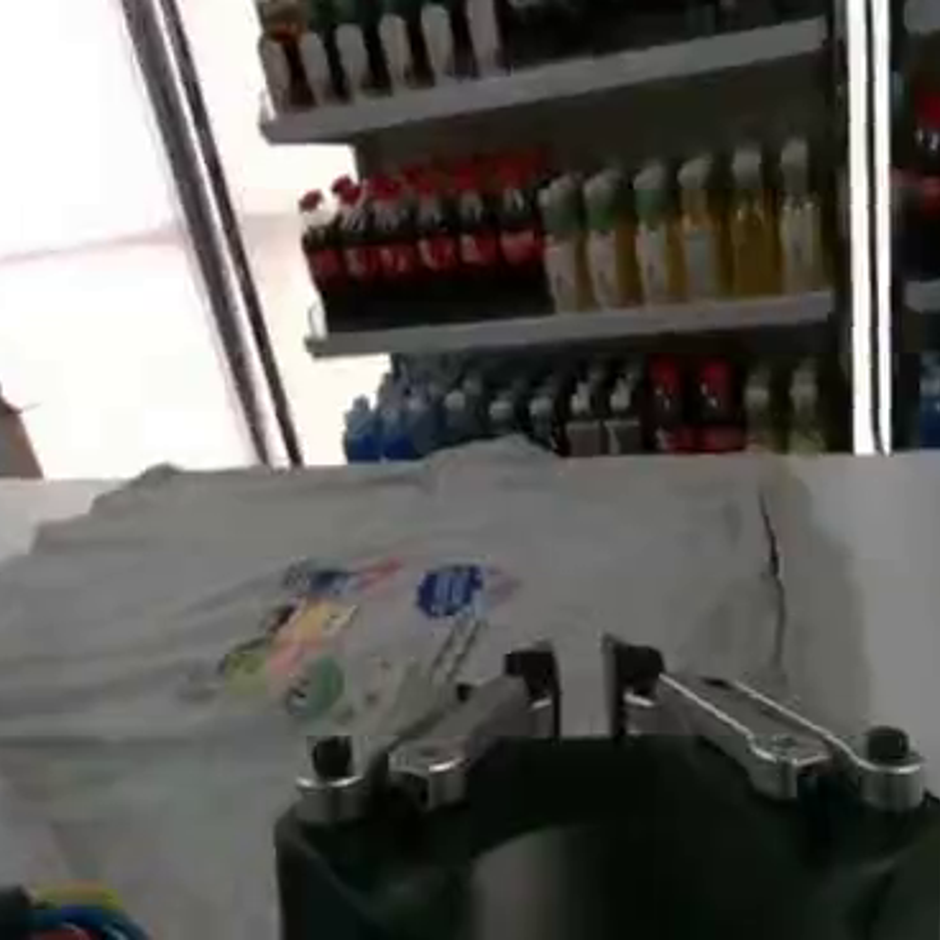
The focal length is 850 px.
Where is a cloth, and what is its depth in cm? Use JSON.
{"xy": [226, 619], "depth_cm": 48.4}
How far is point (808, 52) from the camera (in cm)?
113.6
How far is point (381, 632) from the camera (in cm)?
44.4
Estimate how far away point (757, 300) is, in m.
1.24
